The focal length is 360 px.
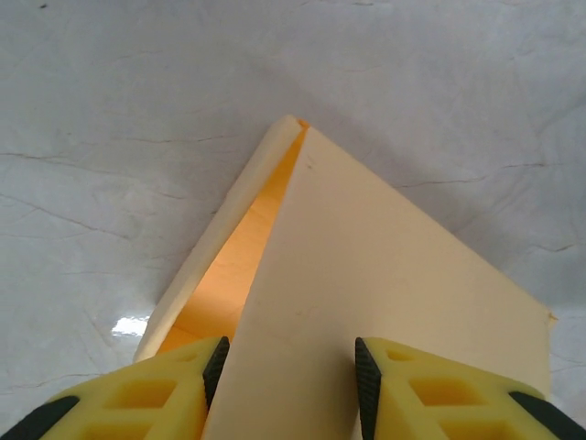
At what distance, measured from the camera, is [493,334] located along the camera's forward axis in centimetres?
13.5

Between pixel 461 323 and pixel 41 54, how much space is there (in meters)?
0.182

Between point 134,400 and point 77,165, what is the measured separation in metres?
0.109

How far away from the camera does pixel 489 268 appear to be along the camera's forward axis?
0.472ft

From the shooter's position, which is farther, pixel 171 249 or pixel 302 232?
pixel 171 249

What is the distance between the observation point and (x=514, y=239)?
197mm

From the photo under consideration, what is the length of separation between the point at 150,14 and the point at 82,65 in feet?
0.107

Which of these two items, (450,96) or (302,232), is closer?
(302,232)

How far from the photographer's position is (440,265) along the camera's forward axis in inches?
5.01

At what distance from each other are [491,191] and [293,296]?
0.146 m

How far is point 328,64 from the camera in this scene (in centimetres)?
15.6

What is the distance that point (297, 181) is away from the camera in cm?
10.5

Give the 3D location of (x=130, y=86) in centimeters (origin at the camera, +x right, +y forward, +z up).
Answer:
(-6.3, 14.2, 5.3)

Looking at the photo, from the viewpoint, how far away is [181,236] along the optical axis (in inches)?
6.26

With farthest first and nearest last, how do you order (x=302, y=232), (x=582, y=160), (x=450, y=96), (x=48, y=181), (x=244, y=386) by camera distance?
1. (x=582, y=160)
2. (x=450, y=96)
3. (x=48, y=181)
4. (x=302, y=232)
5. (x=244, y=386)

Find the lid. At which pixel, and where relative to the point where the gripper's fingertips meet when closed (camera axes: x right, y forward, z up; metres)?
(385,276), offset (0.029, 0.018, 0.018)

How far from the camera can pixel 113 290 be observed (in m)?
0.158

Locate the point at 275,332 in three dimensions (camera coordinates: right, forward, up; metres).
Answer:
(-0.003, 0.085, -0.026)
